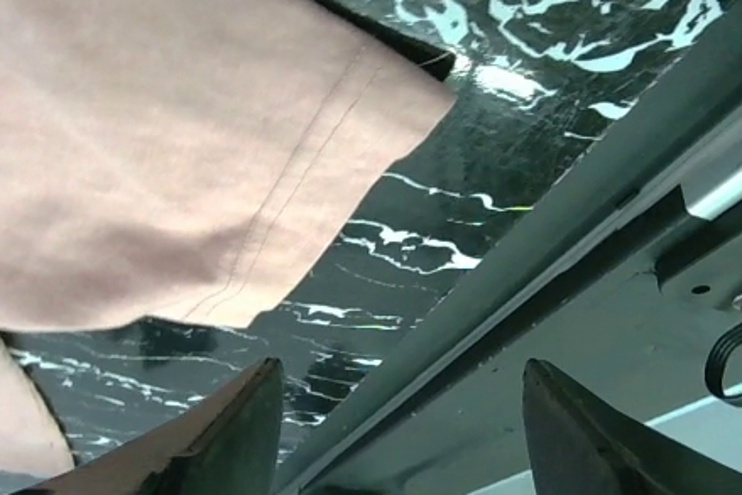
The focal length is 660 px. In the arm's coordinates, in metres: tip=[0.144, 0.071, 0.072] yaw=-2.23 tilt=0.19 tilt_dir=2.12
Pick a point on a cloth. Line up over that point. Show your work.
Cloth: at (119, 130)
Where the gripper would land: (418, 141)
Gap right in the picture ≈ -0.080 m
Gap up in the picture ≈ 0.008 m
Picture right, in the arm's axes = (cos(yaw), sin(yaw)) = (cos(-2.23), sin(-2.23)) = (-0.612, -0.790)
Picture up, in the arm's axes = (-sin(yaw), cos(yaw)) = (0.790, -0.612)
Move = gap right × picture right + gap up × picture up = -0.080 × (-0.612, -0.790) + 0.008 × (0.790, -0.612) = (0.055, 0.058) m
Target = tip + move = (0.144, 0.071) + (0.055, 0.058) = (0.199, 0.129) m
Distance to move = √(0.055² + 0.058²) = 0.080 m
Already lined up (within 0.02 m)? 0.080 ≥ 0.02, so no
